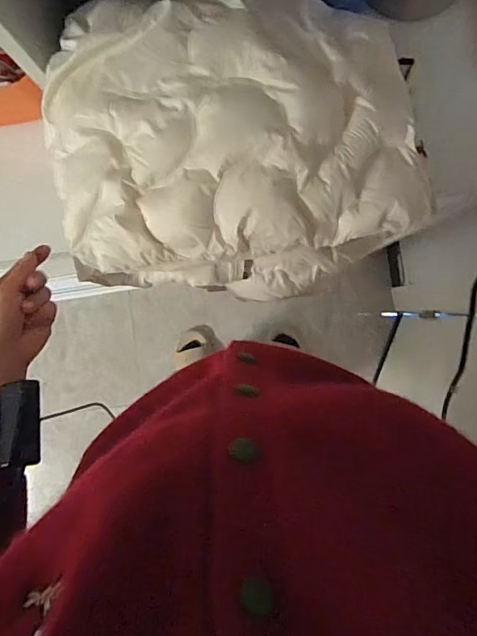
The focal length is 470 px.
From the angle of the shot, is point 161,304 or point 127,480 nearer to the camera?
point 127,480

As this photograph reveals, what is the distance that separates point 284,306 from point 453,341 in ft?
1.60

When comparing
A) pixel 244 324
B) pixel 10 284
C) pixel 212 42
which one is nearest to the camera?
pixel 212 42

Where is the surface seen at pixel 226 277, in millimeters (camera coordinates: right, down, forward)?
(-13, -44, 491)

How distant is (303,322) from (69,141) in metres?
1.05

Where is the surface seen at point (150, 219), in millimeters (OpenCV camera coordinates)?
(-84, -95, 443)

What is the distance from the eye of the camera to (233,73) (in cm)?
41.4

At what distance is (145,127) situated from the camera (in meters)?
0.42

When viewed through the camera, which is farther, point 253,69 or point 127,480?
point 253,69

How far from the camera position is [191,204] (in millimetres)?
424

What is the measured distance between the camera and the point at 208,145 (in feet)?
1.35

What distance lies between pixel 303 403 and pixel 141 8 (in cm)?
38.2

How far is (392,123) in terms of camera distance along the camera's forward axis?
45.9 cm

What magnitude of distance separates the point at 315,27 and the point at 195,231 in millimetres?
232

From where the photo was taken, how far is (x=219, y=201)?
42.6 cm

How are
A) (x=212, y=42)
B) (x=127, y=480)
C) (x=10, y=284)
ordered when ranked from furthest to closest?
(x=10, y=284) > (x=212, y=42) > (x=127, y=480)

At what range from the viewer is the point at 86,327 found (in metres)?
1.46

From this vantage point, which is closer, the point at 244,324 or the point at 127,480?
the point at 127,480

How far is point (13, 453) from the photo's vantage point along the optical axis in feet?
1.31

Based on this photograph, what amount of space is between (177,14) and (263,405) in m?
0.36

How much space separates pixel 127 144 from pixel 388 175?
0.26m

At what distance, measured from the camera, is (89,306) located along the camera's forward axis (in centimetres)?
145.4

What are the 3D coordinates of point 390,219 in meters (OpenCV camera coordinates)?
(0.150, -0.098, 0.464)
